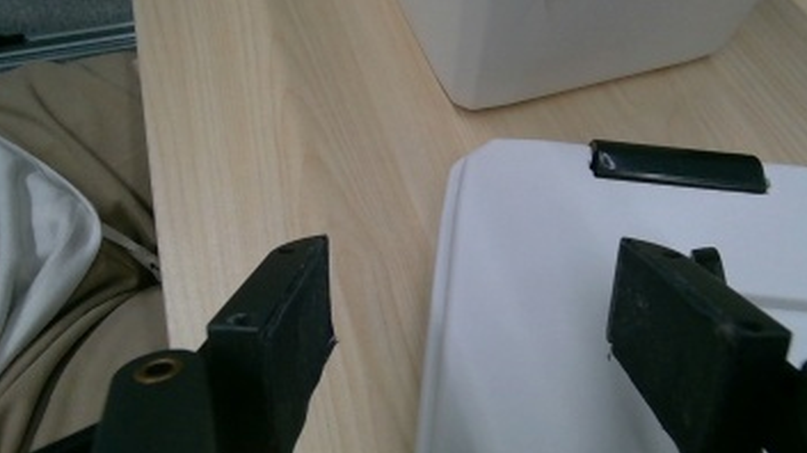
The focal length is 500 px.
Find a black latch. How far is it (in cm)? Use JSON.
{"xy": [675, 165], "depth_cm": 19.4}
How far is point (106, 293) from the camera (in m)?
0.299
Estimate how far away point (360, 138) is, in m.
0.236
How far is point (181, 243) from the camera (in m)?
0.207
